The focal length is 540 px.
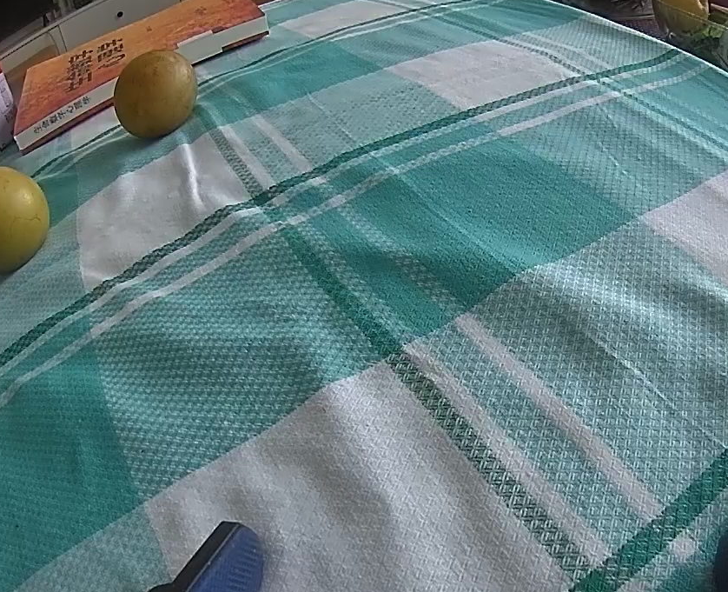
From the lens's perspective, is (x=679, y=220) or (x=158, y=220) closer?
(x=679, y=220)

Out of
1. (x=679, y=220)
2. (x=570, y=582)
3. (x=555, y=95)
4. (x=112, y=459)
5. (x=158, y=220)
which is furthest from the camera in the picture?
(x=555, y=95)

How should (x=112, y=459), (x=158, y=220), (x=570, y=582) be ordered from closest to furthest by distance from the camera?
(x=570, y=582)
(x=112, y=459)
(x=158, y=220)

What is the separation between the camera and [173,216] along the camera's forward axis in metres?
0.211

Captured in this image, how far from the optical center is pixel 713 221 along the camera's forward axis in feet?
0.520

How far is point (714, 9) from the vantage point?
41.8 cm

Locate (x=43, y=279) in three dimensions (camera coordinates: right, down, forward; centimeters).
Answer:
(-14.3, -1.2, 20.6)

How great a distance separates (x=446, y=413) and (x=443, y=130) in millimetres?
138

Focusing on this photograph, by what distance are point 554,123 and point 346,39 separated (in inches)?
7.07

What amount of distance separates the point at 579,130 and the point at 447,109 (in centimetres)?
6.1

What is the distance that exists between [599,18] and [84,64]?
15.52 inches

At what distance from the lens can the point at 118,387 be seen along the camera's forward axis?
0.154 meters

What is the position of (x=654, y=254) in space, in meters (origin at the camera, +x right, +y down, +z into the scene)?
(0.091, -0.016, 0.152)

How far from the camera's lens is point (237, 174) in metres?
0.224

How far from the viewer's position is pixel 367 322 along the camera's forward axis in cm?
15.2

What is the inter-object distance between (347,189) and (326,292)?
5.4cm

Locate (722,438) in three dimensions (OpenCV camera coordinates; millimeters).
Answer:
(85, 33, 105)

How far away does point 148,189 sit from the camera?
23.2cm

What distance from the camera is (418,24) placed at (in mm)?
336

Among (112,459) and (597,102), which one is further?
(597,102)

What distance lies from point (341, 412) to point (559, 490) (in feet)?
0.186

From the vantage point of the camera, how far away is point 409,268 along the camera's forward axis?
165mm

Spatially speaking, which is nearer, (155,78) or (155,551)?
(155,551)
